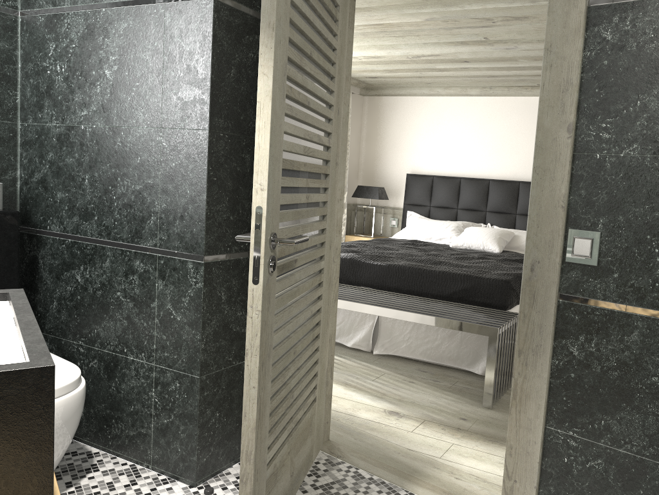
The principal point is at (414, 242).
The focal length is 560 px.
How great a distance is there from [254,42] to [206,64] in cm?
30

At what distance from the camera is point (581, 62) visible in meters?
2.14

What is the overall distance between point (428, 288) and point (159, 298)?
2420mm

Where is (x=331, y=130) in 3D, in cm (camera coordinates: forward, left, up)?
(269, 40, 54)

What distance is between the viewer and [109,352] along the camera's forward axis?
2.79 metres

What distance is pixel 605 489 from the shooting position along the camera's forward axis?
215cm

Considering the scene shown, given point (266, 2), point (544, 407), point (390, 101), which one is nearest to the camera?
point (266, 2)

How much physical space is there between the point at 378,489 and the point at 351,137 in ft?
19.5

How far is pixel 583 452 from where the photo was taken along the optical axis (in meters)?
2.20

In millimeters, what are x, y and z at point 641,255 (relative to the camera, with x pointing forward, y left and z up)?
(2046, -827, -45)

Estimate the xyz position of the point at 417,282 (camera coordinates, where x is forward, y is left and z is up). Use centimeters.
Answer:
(470, -3, -33)

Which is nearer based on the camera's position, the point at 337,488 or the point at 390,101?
the point at 337,488

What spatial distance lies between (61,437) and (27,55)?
1948 mm

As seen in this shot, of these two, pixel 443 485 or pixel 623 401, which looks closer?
pixel 623 401

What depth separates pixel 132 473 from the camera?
2.67 m

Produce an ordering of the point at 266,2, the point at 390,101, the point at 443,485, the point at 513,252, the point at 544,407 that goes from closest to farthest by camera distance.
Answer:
the point at 266,2 < the point at 544,407 < the point at 443,485 < the point at 513,252 < the point at 390,101

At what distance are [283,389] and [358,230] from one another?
6049mm

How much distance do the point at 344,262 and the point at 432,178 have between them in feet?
9.74

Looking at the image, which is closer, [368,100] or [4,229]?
[4,229]

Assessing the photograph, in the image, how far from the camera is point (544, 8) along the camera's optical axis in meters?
4.02

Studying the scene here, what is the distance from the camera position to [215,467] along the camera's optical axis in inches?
106

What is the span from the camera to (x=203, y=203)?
2465mm

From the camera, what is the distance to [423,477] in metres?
2.84
